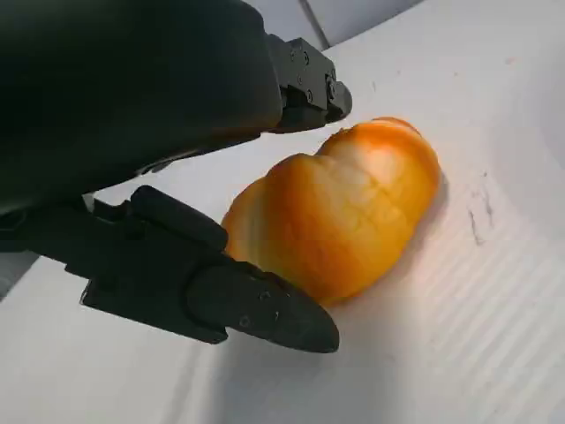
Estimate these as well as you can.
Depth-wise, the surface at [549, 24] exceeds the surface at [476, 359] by 9.7 centimeters.
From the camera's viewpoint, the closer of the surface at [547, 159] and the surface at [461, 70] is the surface at [547, 159].
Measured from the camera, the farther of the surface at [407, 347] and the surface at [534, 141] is the surface at [534, 141].
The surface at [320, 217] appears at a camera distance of 12.8 centimeters.
